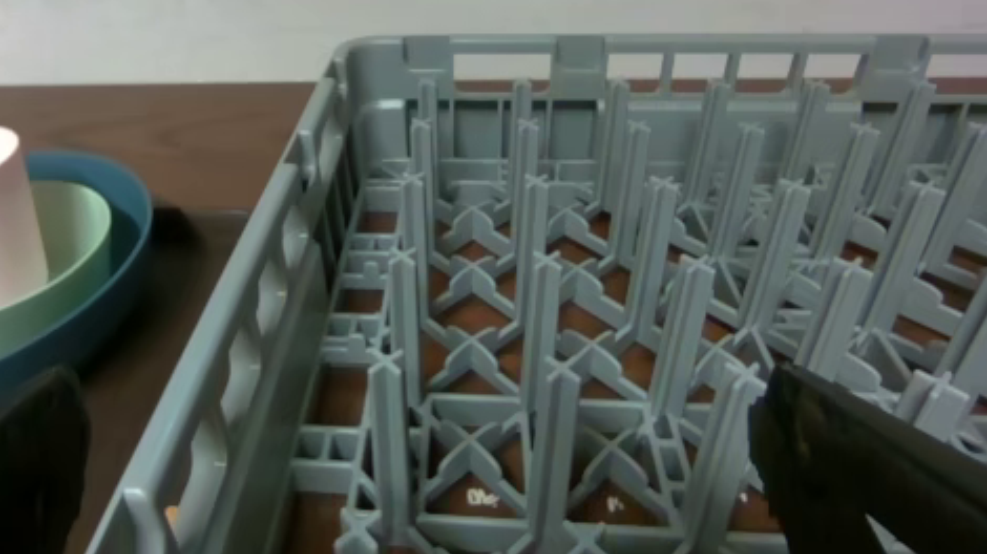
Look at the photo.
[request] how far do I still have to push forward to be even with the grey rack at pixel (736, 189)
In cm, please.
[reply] 24.6 centimetres.
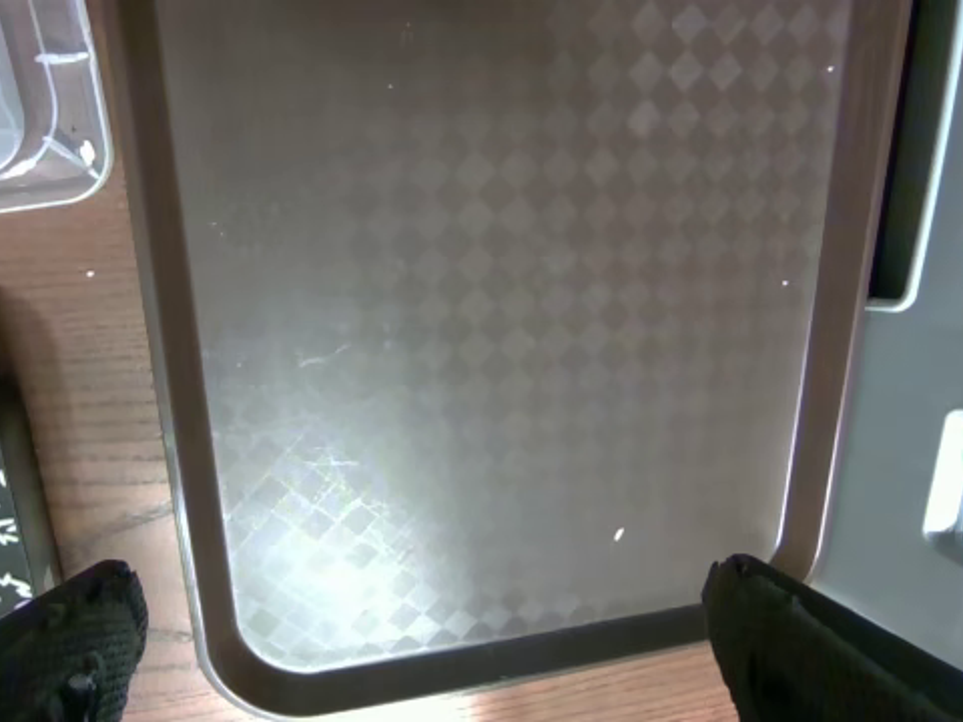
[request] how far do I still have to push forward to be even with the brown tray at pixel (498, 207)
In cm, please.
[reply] 18.6 centimetres.
